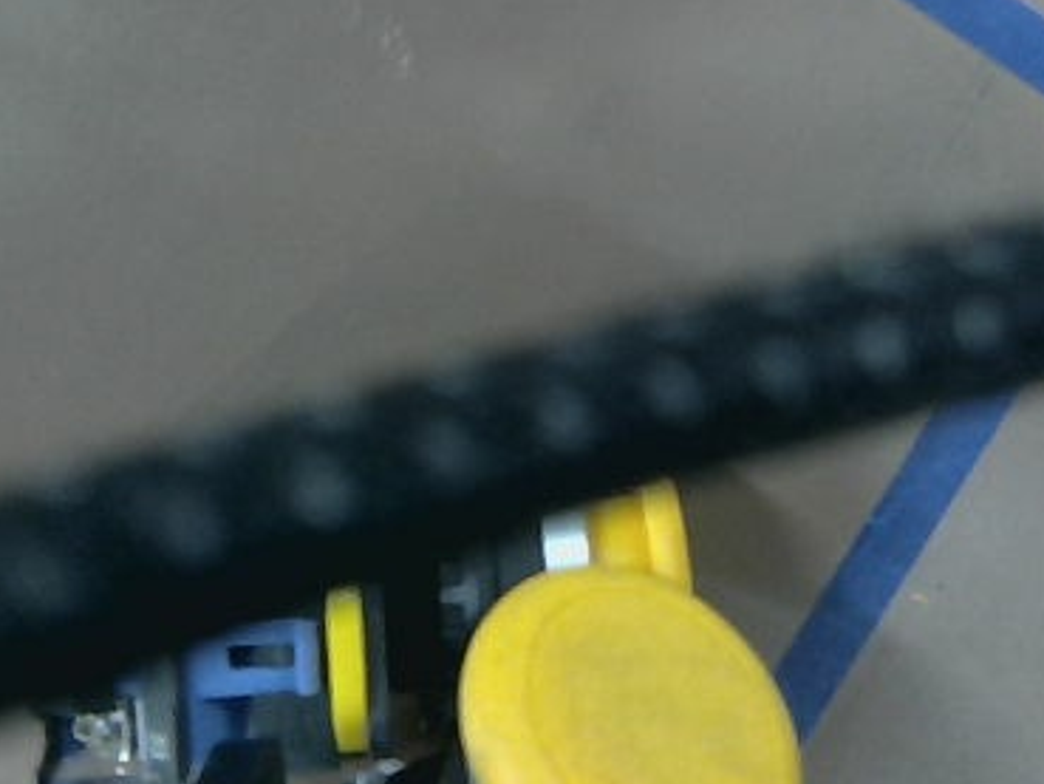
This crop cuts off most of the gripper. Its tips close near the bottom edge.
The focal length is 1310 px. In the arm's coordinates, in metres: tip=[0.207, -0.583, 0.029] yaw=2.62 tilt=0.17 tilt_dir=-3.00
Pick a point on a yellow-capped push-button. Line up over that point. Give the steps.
Yellow-capped push-button: at (626, 725)
Where the gripper would land: (675, 761)
Error right in the image ~ -0.010 m
Error up in the image ~ 0.013 m
Image right, in the arm's axes = (cos(yaw), sin(yaw)) = (cos(2.62), sin(2.62)) = (-0.867, 0.498)
Image up, in the arm's axes = (-sin(yaw), cos(yaw)) = (-0.498, -0.867)
Move = error right * image right + error up * image up = -0.010 * (-0.867, 0.498) + 0.013 * (-0.498, -0.867) = (0.002, -0.016) m
Goal = tip + move = (0.207, -0.583) + (0.002, -0.016) = (0.209, -0.599) m
Distance to move = sqrt(0.002**2 + (-0.016)**2) = 0.016 m
Lined up before the move (within 0.02 m)? 0.016 < 0.02, so yes
